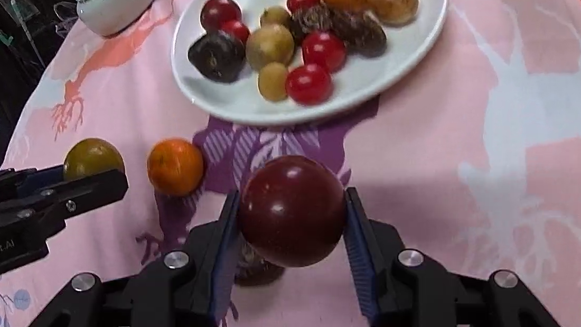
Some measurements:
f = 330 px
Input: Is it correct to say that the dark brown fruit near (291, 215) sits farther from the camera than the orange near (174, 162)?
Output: no
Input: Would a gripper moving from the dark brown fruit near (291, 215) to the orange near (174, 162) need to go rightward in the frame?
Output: no
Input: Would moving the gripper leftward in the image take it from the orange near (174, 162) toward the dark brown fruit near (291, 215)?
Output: no
